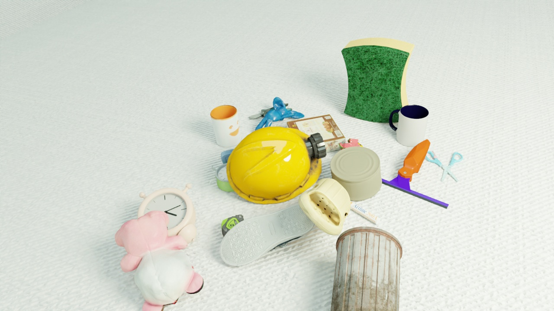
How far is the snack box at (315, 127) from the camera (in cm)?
120.4
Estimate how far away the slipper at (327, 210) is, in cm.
87.0
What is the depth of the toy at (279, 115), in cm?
128.6
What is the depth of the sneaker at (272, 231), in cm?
89.0
